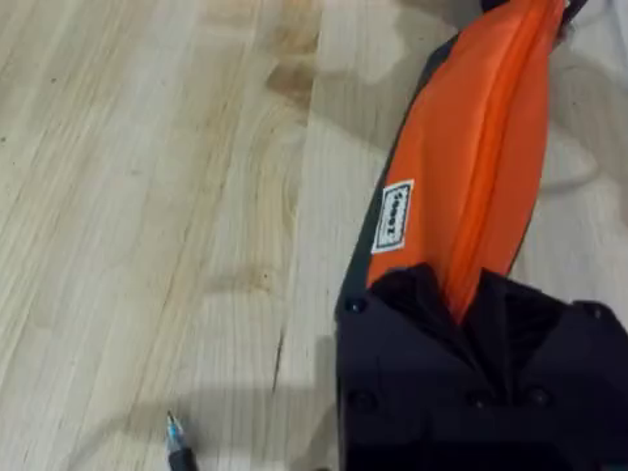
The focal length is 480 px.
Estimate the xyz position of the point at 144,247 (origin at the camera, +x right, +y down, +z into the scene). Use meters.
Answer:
(-0.097, 0.007, 0.278)

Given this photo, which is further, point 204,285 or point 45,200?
point 45,200

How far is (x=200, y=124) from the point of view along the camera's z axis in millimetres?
315

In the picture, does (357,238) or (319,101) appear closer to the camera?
(357,238)

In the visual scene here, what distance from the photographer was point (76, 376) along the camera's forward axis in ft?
0.809

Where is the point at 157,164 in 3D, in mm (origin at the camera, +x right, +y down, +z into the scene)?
(-98, -45, 302)

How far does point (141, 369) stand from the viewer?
0.248m

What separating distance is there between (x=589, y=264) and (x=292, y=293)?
0.172 metres

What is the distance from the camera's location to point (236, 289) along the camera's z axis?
0.266m

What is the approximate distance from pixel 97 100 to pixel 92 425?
208 mm

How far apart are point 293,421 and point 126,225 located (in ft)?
0.486

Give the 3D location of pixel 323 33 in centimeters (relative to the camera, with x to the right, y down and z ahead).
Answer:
(0.7, -14.8, 35.1)

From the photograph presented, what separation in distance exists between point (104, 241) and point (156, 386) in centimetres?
9.1

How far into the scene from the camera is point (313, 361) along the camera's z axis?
0.248 metres

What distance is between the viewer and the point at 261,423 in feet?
0.772

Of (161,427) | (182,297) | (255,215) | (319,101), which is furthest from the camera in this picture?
(319,101)

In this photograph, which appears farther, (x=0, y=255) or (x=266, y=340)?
(x=0, y=255)

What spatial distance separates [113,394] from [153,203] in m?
0.110

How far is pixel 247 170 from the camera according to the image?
30.0 cm

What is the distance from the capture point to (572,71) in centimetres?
33.5

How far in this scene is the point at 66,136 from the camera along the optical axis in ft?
1.023

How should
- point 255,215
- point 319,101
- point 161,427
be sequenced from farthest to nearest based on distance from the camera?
point 319,101 > point 255,215 > point 161,427

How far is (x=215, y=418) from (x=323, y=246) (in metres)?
0.108
